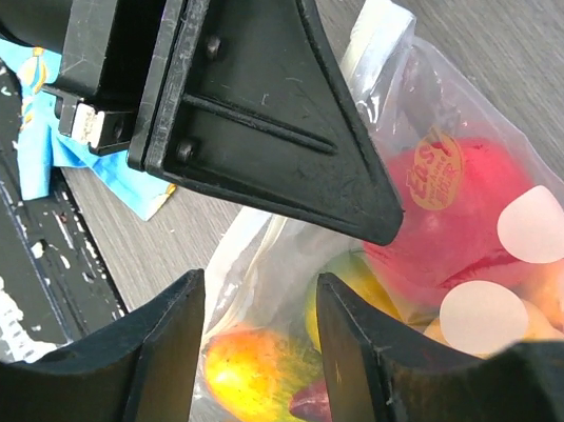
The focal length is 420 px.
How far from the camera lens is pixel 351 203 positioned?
5.24 inches

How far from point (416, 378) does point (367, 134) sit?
0.294 ft

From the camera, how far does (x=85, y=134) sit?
9.7cm

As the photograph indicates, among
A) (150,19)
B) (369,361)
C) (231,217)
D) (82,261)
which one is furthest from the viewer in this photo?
(82,261)

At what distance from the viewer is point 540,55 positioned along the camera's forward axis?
270 millimetres

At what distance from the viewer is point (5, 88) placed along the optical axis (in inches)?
15.24

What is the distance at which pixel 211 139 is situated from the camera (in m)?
0.123

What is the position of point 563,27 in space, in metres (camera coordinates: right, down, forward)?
(0.175, -0.114, 0.267)

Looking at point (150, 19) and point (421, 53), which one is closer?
point (150, 19)

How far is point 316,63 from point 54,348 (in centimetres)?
35.7

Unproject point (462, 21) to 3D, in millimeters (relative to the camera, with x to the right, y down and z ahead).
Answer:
(119, -126, 283)

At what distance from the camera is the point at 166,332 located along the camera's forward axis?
0.090 meters

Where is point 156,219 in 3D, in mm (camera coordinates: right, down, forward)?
(-103, 7, 337)

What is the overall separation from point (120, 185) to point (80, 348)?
0.280m

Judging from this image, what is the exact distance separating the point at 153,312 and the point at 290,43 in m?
0.082

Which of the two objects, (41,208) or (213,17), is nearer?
(213,17)

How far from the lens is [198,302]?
133 mm

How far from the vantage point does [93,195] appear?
35.5cm

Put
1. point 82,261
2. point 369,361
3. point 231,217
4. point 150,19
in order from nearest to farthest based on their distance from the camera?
1. point 369,361
2. point 150,19
3. point 231,217
4. point 82,261

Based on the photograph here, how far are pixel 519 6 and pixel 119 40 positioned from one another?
0.274 m

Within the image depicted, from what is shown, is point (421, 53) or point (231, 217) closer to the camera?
point (421, 53)

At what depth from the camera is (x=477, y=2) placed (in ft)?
0.923

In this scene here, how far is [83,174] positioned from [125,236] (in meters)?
0.071
